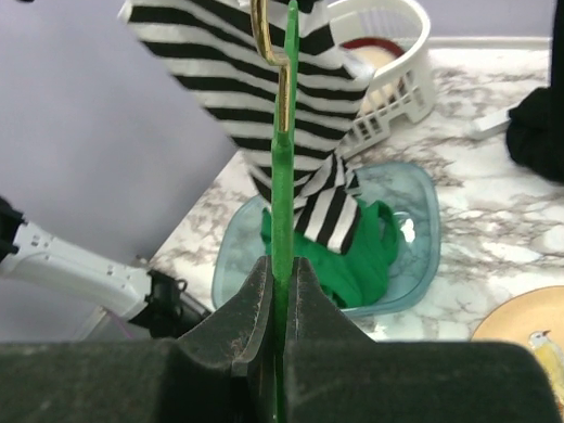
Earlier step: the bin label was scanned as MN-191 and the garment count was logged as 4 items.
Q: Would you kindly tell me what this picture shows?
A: A gripper's dark fingers are around a thin green object with a gold-coloured hook, above a marble-patterned surface with fabrics, a translucent bin, a basket and a plate, while another robot arm reaches in from the left.
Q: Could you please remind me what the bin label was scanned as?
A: The bin label was scanned as MN-191.
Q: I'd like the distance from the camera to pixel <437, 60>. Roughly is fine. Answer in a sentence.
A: Relative to the camera, pixel <437, 60> sits at a depth of 87 centimetres.
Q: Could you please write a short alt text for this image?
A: Robot wrist view of a workspace with striped fabric and containers on a marble-patterned surface.
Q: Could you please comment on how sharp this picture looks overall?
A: Somewhat soft and slightly grainy
